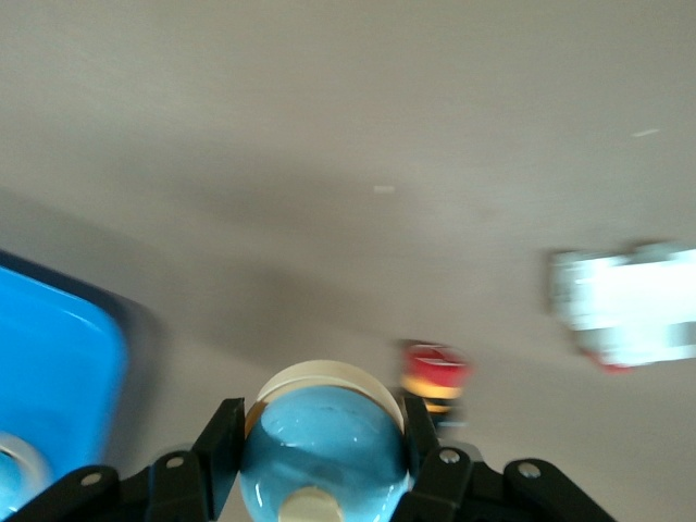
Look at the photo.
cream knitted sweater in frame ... false
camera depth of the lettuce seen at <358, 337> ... lettuce not found
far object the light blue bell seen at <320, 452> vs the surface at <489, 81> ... the surface at <489, 81>
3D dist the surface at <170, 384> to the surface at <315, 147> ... 0.207 m
